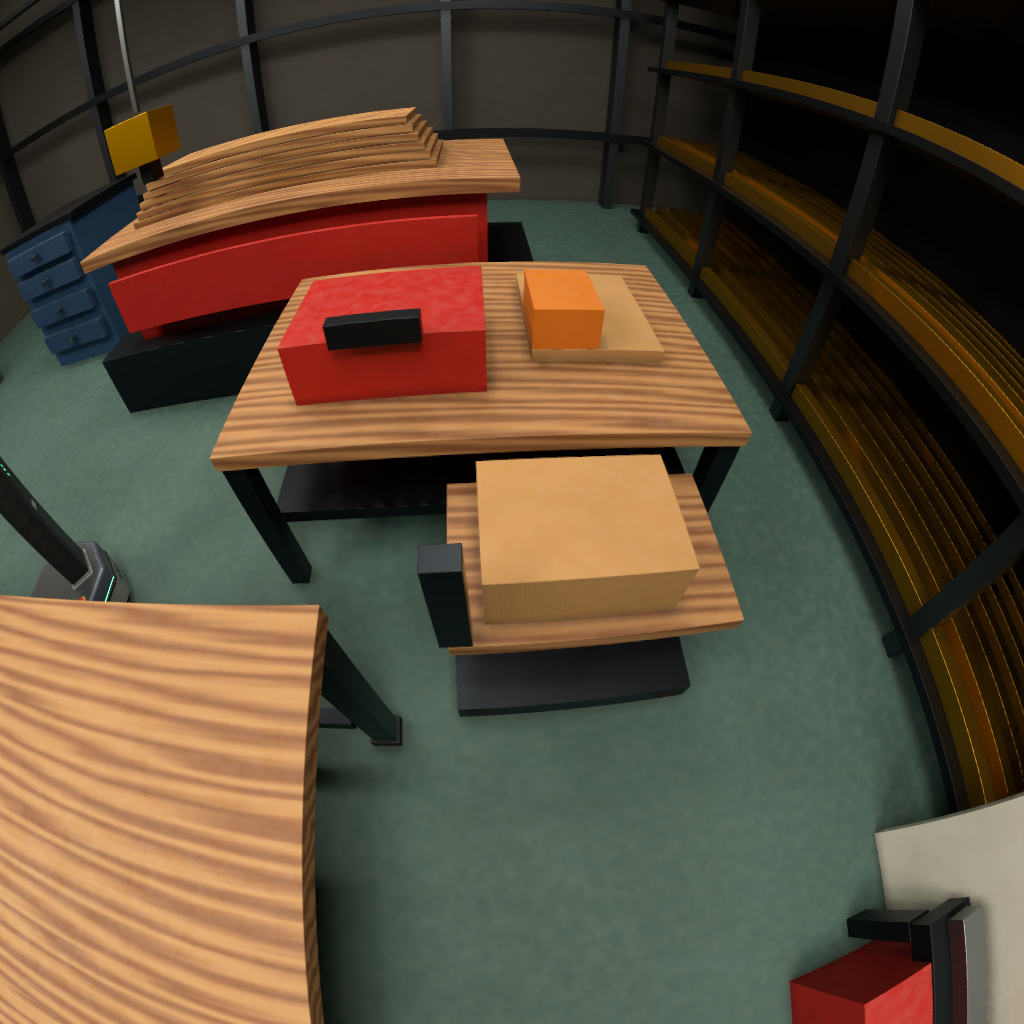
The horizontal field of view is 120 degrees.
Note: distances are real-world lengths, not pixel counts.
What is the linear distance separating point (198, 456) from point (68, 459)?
4.133 ft

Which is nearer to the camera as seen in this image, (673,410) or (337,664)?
(337,664)

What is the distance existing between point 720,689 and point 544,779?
2.388ft

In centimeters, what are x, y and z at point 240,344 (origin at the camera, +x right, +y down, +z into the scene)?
(-154.3, -95.2, 237.5)

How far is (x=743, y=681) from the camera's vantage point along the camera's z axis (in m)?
1.642

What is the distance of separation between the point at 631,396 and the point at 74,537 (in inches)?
114.37

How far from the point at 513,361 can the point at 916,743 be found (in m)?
2.253

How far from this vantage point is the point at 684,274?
135.32 inches

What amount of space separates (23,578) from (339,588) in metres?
2.092

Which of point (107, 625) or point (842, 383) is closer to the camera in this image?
point (107, 625)

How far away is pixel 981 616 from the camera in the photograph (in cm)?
147.3

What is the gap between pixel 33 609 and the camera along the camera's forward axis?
79.4 cm

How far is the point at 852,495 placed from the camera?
1960 mm

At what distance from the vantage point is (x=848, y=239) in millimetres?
1654

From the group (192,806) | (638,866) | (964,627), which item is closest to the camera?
(192,806)

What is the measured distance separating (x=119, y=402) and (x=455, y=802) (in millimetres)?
3424

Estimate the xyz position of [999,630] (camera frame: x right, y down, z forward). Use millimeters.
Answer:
(2217, 539, 1384)

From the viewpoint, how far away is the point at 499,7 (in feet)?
9.633

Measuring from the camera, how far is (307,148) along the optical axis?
6.218 ft

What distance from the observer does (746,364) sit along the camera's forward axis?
2924 millimetres

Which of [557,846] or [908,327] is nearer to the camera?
[557,846]

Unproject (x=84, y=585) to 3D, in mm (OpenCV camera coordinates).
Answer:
(-1840, 316, 1523)

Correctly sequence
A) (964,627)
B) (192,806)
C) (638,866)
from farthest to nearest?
(964,627) → (638,866) → (192,806)
